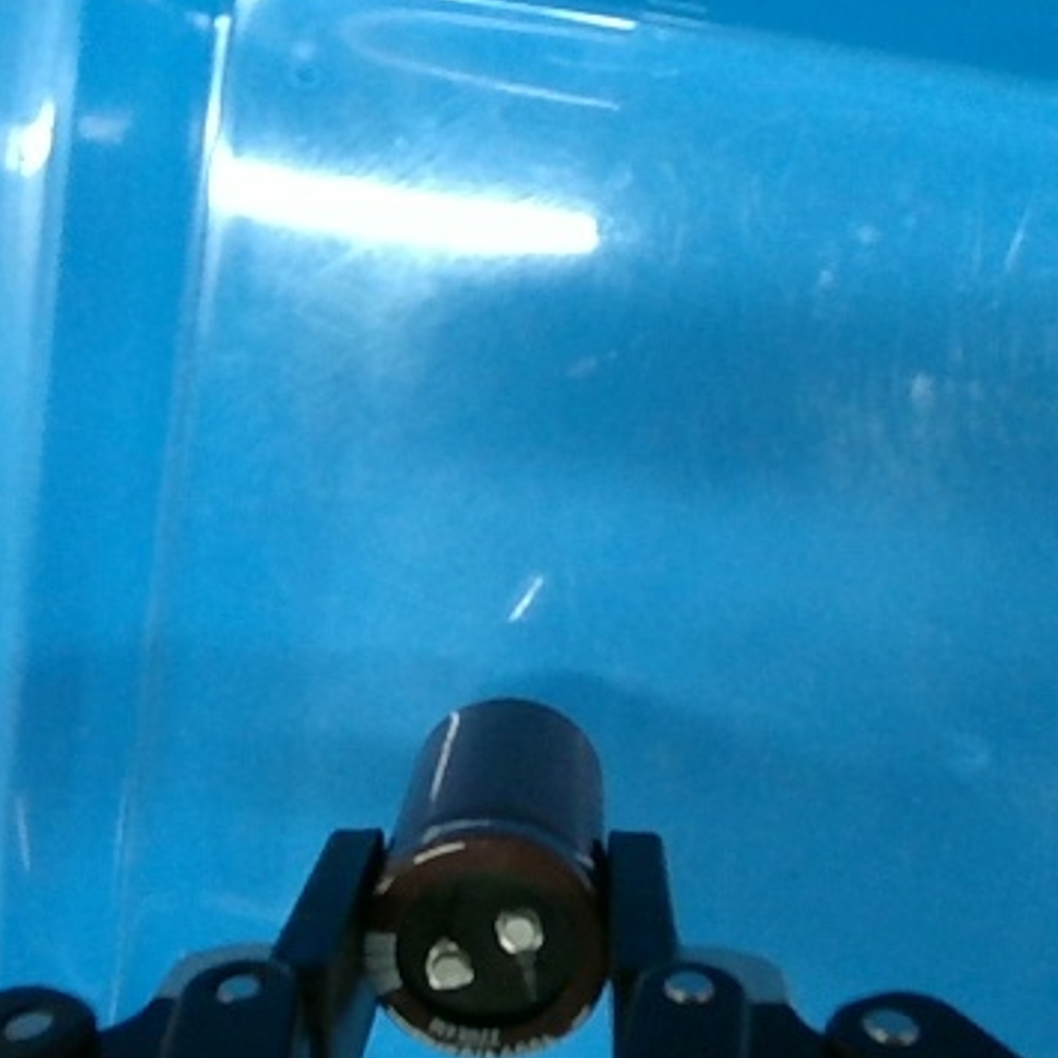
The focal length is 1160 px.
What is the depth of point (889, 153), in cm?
18.0
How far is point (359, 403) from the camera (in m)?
0.191
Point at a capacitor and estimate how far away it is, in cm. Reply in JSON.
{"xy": [484, 946], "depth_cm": 13.7}
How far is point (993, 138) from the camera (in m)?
0.178
